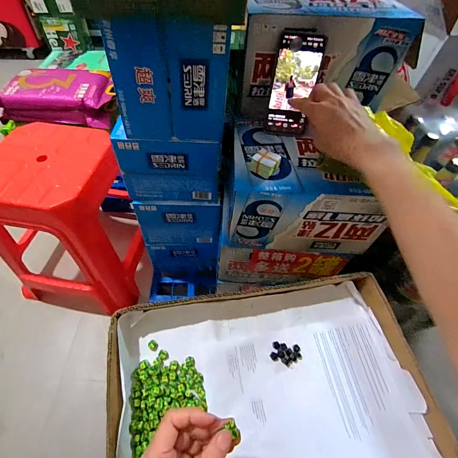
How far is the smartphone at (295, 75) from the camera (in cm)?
45.9
